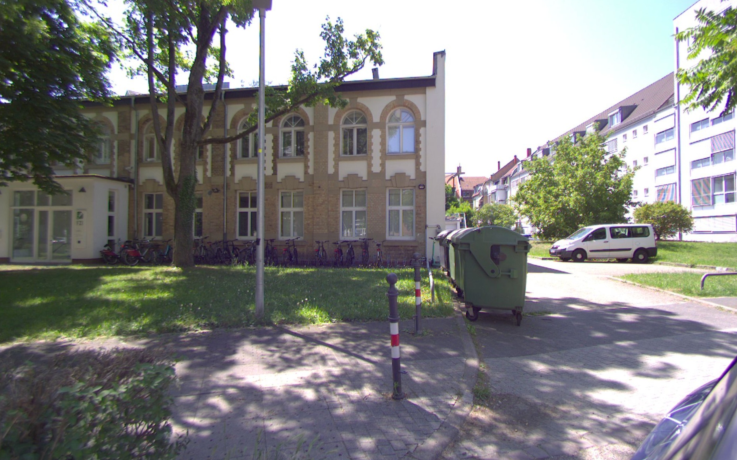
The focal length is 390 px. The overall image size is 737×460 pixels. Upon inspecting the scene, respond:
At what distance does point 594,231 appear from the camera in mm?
19936

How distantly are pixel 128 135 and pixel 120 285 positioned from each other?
524 inches

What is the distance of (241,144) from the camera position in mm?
18717

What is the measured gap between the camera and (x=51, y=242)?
17293mm

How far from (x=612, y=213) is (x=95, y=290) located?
27771 millimetres

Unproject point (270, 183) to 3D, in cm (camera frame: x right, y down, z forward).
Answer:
(-450, -203, 1780)

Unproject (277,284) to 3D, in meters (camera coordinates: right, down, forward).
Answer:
(-1.98, 1.13, 8.43)

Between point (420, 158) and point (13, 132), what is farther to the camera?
point (420, 158)

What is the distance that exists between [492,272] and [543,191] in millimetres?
24114

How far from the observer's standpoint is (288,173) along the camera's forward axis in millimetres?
17699

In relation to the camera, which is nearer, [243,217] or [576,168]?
[243,217]

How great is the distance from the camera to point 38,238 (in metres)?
17.5

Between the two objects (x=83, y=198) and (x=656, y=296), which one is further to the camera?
(x=83, y=198)

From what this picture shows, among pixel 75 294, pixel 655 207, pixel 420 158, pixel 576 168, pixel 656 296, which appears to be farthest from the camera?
pixel 655 207

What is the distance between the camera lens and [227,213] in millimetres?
18067

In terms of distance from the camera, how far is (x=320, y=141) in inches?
683

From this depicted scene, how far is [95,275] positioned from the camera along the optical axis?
1056 cm

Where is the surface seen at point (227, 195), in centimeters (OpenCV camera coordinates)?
(-654, -155, 1807)

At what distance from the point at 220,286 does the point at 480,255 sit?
5.61 meters

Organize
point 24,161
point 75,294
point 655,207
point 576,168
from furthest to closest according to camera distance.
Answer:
point 655,207 > point 576,168 > point 24,161 > point 75,294

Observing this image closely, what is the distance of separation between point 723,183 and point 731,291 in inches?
1223

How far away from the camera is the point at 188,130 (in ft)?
39.4

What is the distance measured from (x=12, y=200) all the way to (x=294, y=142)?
527 inches
